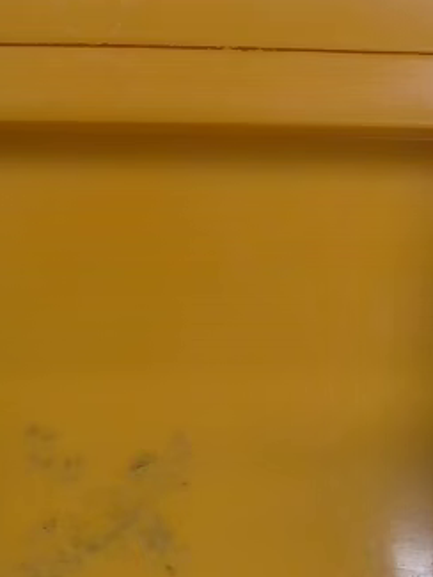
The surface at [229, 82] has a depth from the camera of 147 mm.
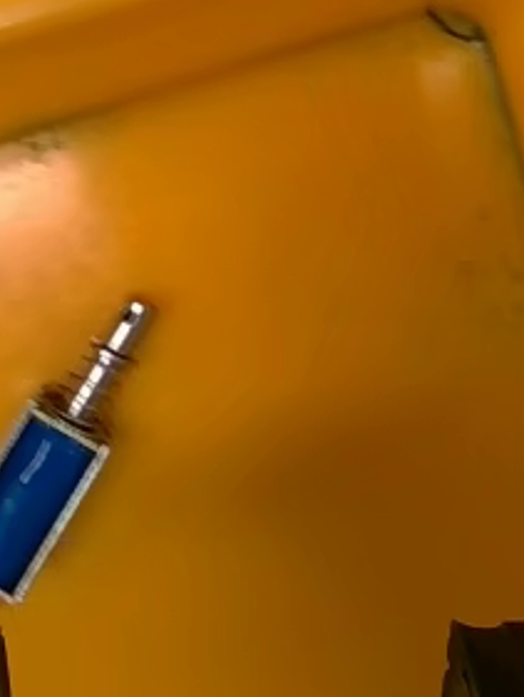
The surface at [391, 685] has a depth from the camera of 184 mm.
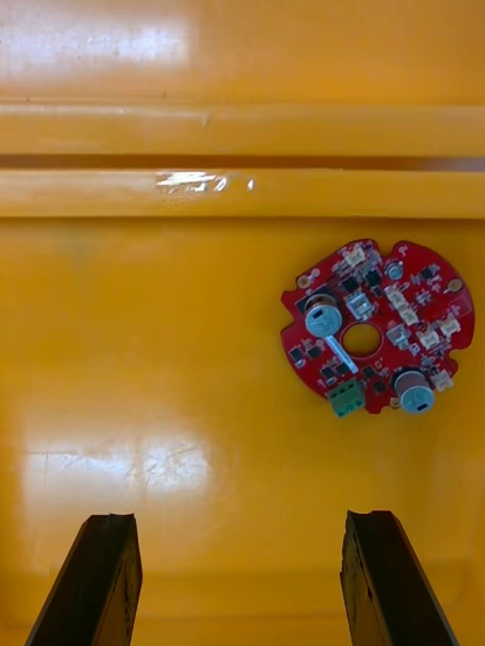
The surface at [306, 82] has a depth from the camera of 191 mm.
